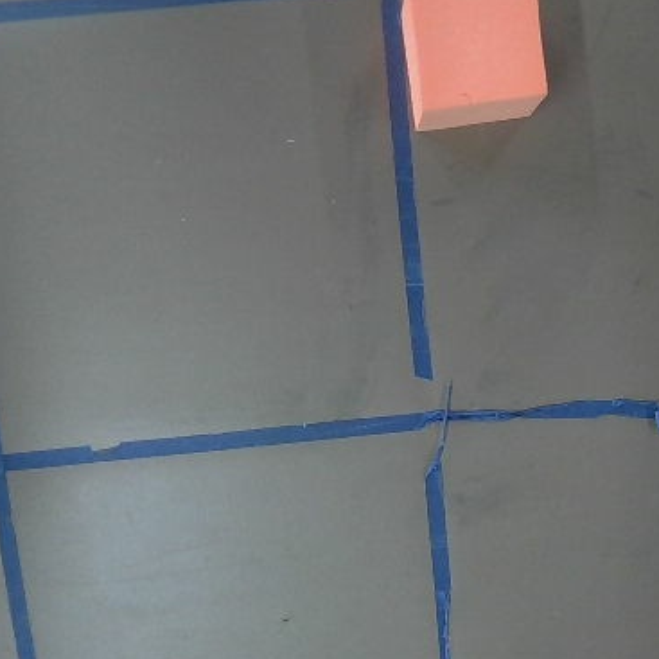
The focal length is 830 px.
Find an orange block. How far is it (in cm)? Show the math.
Location: (473, 43)
Opposite edges: (407, 54), (541, 37)
Size in the image = √((541 − 407)² + (54 − 37)²) = 135 px
Real size ≈ 6.4 cm
Depth = focal length × real size ÷ size in the image = 830 × 6.4 ÷ 135 = 39.3 cm
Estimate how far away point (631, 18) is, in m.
0.449
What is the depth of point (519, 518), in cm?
48.5
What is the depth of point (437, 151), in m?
0.456
